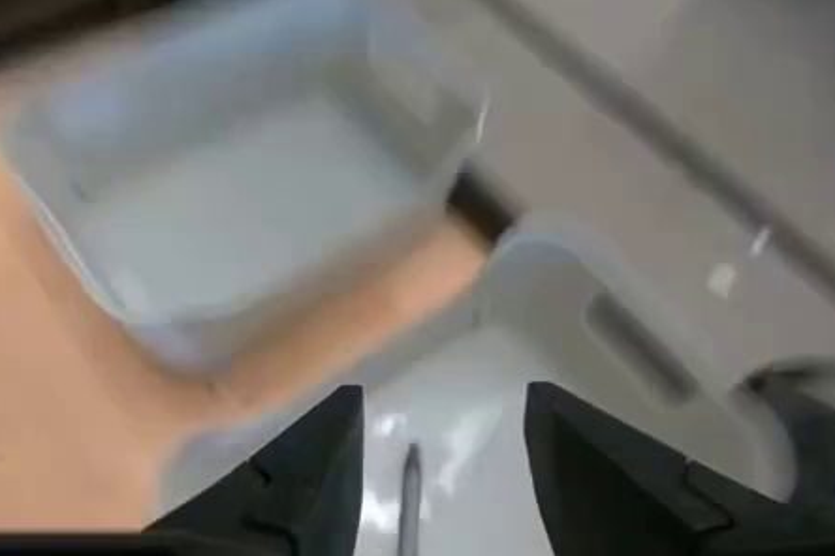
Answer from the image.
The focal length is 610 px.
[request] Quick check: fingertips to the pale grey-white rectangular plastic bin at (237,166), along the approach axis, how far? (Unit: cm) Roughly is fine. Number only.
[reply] 26
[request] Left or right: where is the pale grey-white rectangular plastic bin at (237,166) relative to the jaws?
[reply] left
